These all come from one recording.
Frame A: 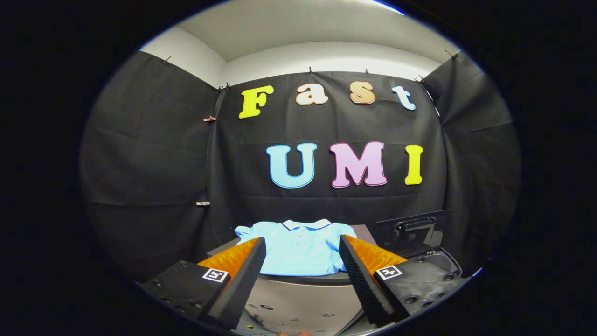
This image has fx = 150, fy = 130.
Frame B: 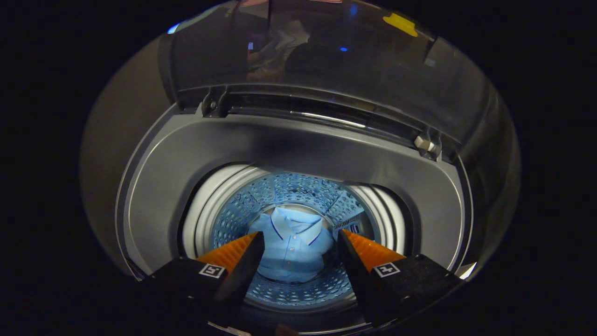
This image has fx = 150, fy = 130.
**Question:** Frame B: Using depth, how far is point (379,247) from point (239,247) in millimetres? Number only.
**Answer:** 118

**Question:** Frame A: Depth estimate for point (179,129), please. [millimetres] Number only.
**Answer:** 735

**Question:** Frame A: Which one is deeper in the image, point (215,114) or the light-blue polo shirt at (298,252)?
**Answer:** point (215,114)

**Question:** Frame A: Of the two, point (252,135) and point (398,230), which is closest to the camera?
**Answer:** point (398,230)

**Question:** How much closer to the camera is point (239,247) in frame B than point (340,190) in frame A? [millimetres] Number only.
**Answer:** 815

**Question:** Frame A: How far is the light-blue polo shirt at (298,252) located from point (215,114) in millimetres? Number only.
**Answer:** 1309

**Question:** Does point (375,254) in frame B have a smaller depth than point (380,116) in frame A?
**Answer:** Yes

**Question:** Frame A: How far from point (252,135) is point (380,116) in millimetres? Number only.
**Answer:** 920

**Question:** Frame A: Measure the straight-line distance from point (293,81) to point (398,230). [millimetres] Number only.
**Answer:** 1301

